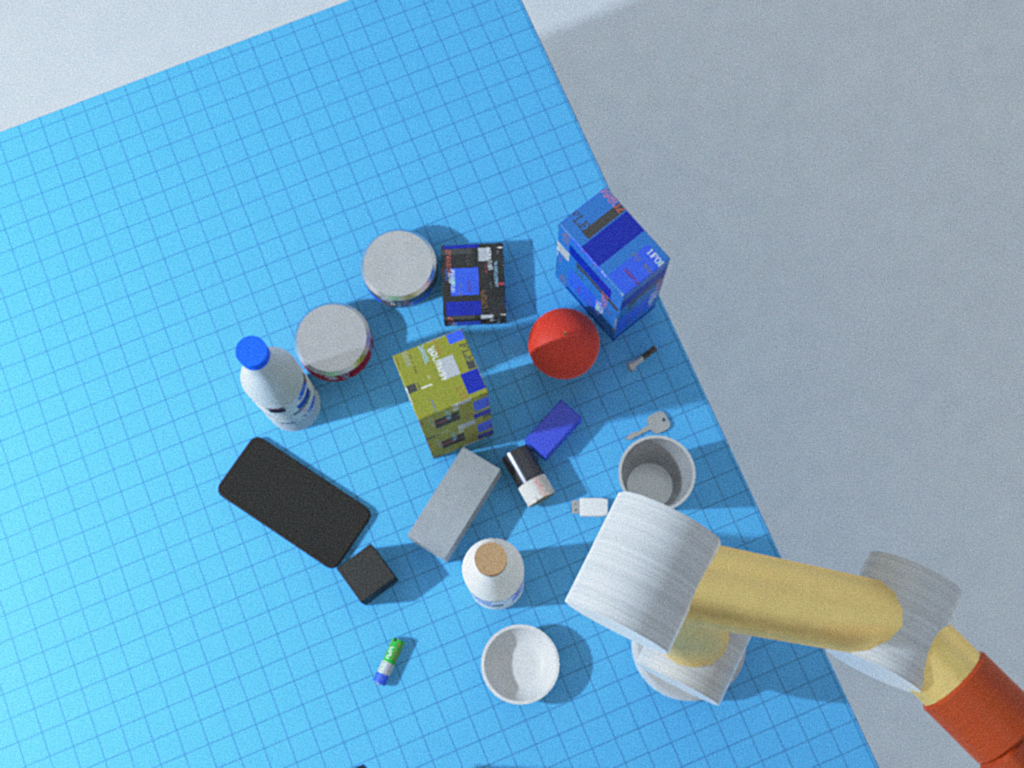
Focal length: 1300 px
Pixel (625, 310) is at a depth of 1.37 metres.
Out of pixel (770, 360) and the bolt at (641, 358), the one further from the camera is pixel (770, 360).
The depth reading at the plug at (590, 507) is 1.41 metres.
